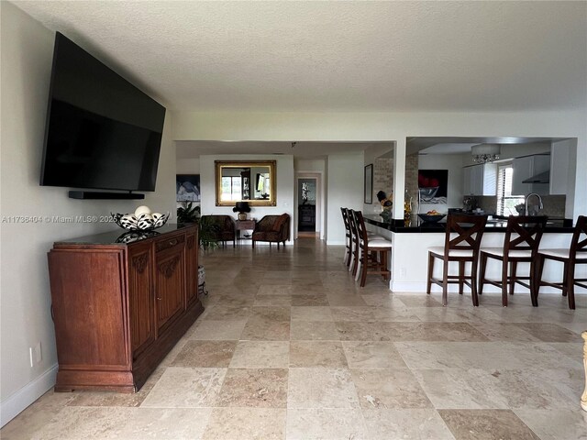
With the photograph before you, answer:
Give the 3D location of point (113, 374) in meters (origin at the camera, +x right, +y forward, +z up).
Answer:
(-1.11, 1.85, -0.95)

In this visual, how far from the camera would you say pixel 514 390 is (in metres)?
1.88

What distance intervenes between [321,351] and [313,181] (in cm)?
882

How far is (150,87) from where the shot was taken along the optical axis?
2984 millimetres

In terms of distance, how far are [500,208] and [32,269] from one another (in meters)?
8.16

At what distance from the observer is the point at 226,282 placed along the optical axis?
168 inches

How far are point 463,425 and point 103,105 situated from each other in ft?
9.67

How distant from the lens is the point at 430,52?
7.32 feet

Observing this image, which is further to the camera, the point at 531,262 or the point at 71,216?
the point at 531,262

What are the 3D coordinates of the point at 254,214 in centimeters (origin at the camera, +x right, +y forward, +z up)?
(-103, 798, 13)

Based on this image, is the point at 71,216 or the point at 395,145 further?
the point at 395,145

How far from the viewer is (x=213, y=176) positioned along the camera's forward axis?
7.87 m

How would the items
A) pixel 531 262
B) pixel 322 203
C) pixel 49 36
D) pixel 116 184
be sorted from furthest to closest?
pixel 322 203 > pixel 531 262 > pixel 116 184 > pixel 49 36

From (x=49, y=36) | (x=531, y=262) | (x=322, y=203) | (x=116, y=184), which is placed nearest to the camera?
(x=49, y=36)

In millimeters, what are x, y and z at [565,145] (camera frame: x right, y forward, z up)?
(3625, 4008, 996)

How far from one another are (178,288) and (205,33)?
196cm

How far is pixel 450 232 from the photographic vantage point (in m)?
3.56

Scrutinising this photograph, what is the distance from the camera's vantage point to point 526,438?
1.51m

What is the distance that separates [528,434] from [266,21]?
2703mm

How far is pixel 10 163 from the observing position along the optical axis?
164 centimetres

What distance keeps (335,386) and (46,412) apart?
1.68m

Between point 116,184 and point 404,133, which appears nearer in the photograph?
point 116,184

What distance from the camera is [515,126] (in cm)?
384
